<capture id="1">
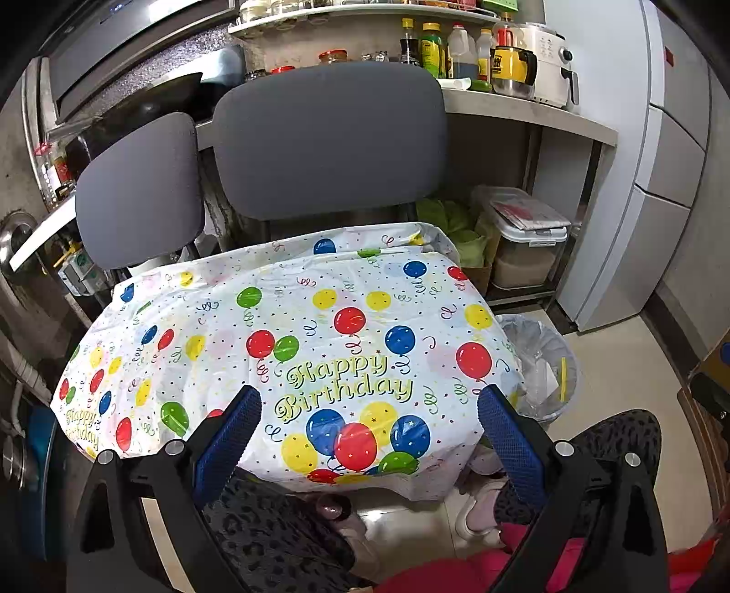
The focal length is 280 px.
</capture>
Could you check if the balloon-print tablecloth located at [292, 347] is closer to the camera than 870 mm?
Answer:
Yes.
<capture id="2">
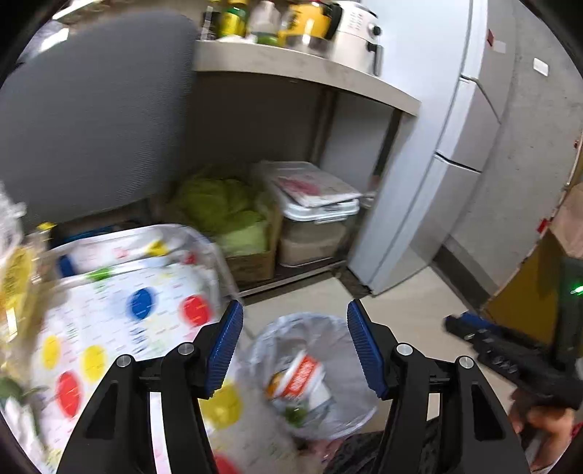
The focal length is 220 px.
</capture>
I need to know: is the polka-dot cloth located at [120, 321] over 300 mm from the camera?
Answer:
No.
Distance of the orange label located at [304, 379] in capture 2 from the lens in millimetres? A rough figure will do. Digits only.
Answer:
371
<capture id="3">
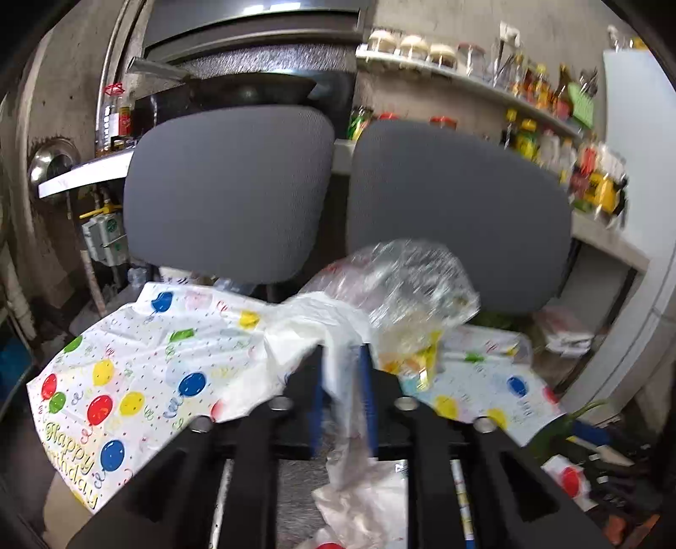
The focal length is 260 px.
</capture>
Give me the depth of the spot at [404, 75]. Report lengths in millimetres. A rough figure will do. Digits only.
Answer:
560
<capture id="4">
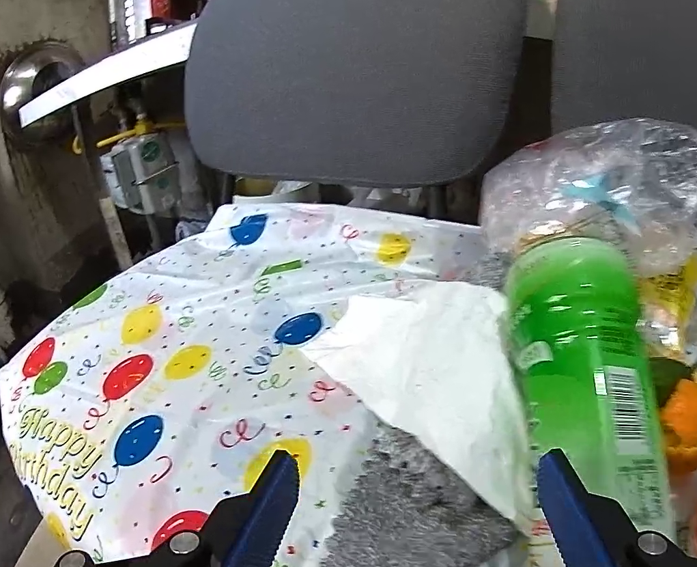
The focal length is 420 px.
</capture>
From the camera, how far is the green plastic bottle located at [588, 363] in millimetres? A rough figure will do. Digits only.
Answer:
142
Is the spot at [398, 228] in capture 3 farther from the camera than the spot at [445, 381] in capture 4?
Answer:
Yes.
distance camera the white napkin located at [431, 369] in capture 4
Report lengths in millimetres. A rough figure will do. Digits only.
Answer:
209
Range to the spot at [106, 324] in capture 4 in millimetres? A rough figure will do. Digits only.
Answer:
362
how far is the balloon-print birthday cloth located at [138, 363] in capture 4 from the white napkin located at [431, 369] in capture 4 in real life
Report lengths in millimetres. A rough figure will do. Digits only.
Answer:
245
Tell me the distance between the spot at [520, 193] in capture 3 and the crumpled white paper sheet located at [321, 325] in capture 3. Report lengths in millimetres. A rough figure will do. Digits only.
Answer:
381
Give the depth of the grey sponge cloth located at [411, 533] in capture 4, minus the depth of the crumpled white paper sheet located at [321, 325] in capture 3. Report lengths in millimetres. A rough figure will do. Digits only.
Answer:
42
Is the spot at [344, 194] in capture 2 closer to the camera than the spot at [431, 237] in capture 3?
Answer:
No.
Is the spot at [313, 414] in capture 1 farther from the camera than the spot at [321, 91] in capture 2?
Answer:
No.
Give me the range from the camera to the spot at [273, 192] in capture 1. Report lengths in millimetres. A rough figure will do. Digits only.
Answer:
433
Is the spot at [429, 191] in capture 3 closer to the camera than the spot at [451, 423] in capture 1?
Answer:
No.
